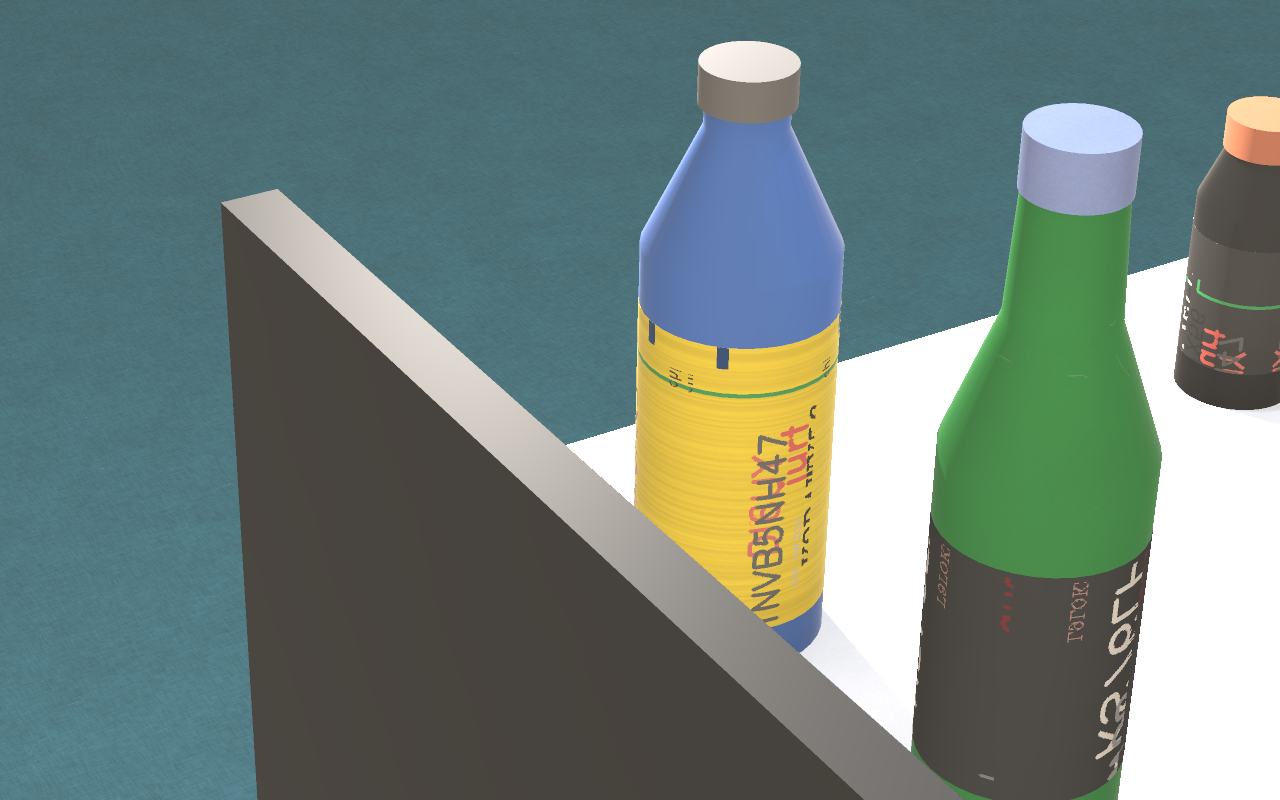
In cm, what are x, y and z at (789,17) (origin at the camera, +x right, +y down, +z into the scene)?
(18.9, -48.4, 365.3)

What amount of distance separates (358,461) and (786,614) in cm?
14.5

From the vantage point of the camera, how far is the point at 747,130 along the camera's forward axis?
2.759 ft

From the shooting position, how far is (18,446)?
2.728 m

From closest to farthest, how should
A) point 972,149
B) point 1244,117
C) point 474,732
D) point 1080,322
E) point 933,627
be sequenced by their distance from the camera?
point 1080,322, point 933,627, point 474,732, point 1244,117, point 972,149

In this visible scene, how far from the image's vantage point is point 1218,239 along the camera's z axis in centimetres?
103.5

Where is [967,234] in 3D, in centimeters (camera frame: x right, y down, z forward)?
(35.6, -18.0, 314.3)

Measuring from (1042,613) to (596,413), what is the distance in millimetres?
2041

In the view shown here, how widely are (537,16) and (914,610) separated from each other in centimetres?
275.8

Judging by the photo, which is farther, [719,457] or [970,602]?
[719,457]

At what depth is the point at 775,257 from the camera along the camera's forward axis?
848 mm

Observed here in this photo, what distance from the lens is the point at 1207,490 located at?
3.328 feet

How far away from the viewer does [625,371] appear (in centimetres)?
287.1

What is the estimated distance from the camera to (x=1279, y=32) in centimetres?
364.1

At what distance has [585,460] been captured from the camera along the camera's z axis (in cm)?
102.4

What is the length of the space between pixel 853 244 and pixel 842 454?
2.101 meters

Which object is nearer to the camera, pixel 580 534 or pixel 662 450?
pixel 580 534
